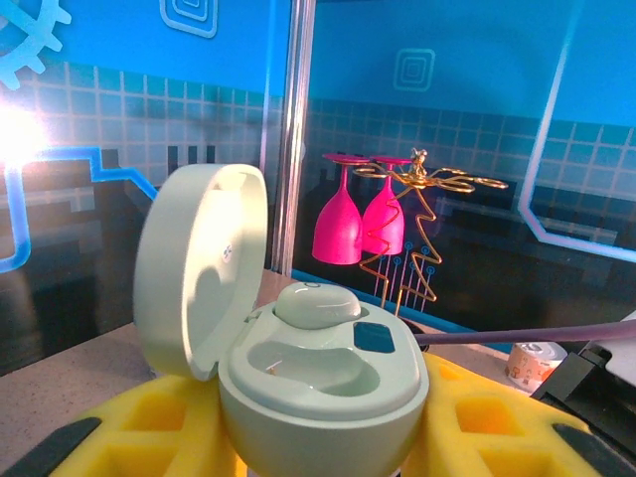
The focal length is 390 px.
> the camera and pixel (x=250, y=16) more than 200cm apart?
No.
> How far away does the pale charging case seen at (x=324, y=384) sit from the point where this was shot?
Approximately 6.9cm.
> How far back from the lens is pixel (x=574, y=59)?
Approximately 60.6cm.
